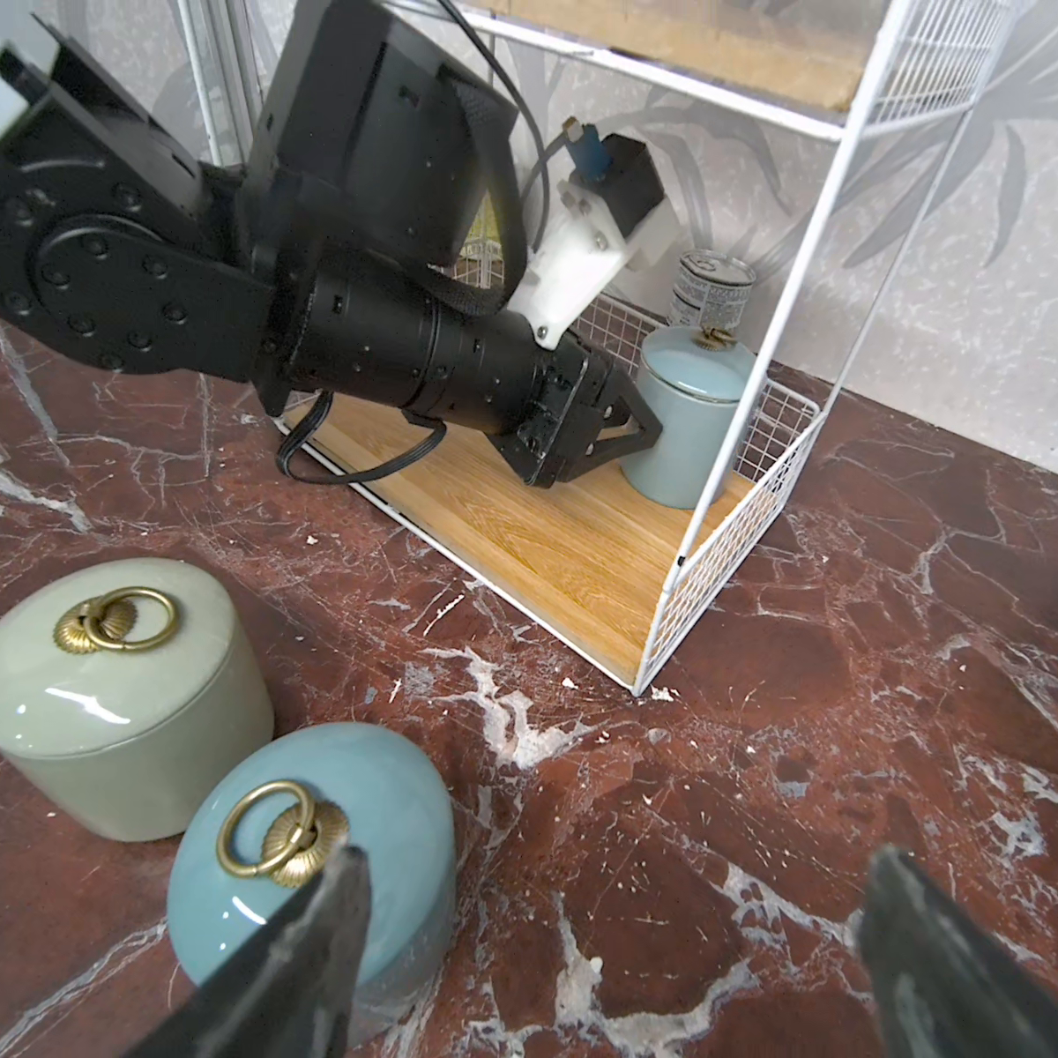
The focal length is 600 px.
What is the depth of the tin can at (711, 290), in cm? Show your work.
Actual size: about 7.2 cm
Edge pixels: (674, 285), (749, 295)
Size in pixels = sqrt((749 - 674)^2 + (295 - 285)^2) = 76 px
Distance from the camera = focal length * actual size / size in pixels = 600 * 7.2 / 76 = 56.8 cm
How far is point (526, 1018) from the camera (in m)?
0.219
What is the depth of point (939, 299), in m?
0.547
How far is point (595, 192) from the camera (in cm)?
26.5
